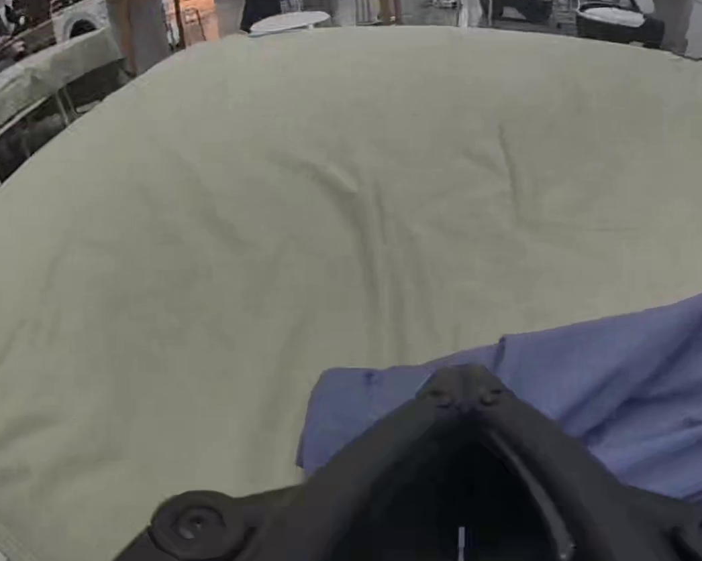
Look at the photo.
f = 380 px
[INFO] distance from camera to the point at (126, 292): 0.312 metres
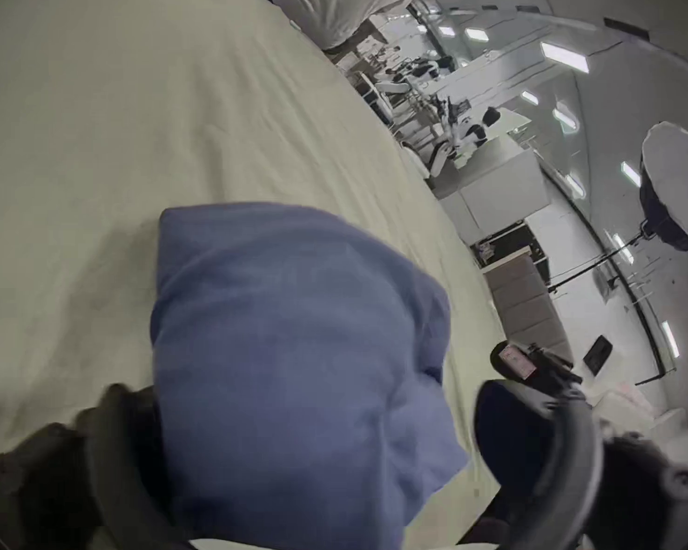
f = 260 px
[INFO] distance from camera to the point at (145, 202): 0.107 metres
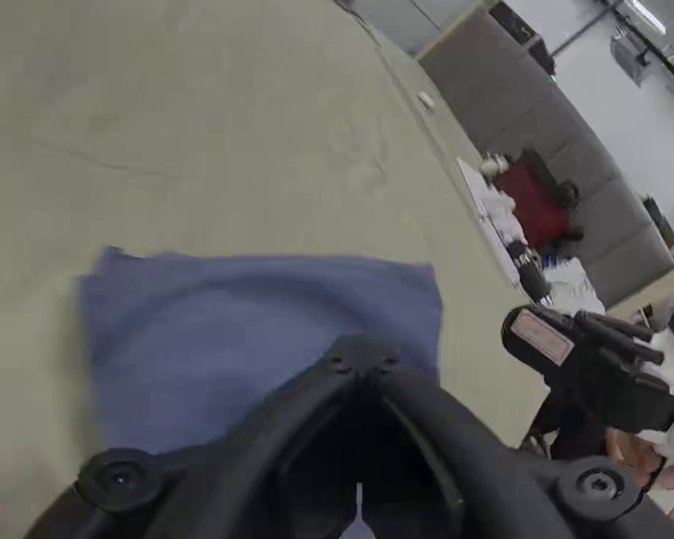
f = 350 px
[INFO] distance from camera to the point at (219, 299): 0.192 metres
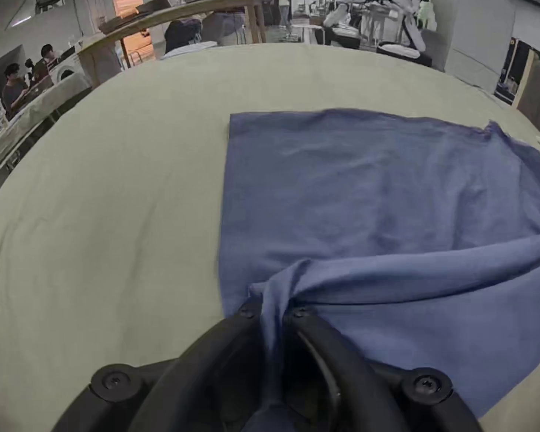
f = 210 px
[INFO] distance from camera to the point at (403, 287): 0.136 metres
